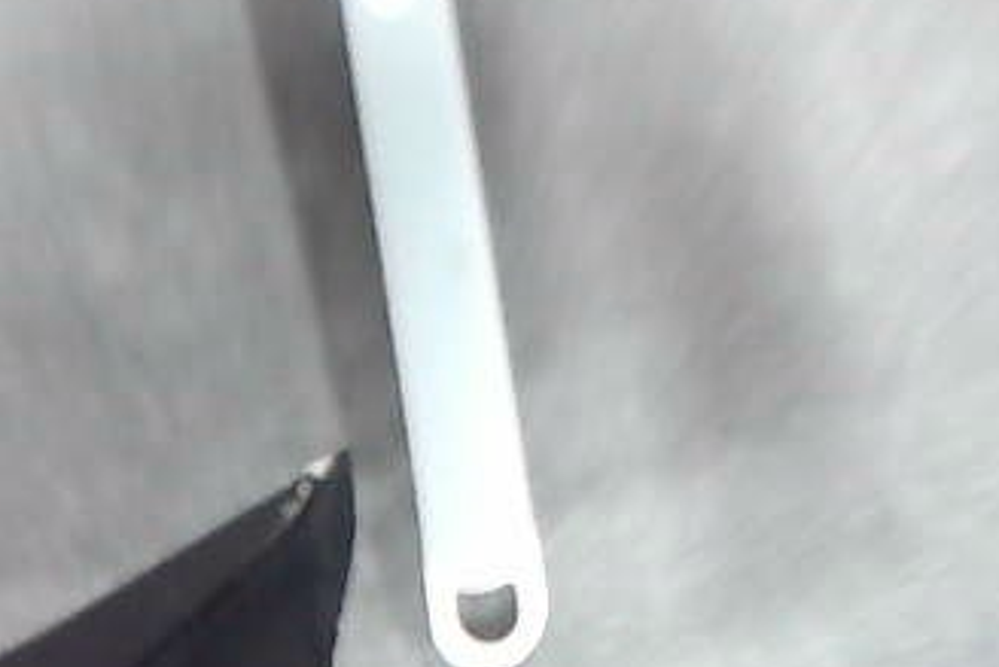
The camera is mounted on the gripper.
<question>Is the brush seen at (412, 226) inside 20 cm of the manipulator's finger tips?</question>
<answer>yes</answer>
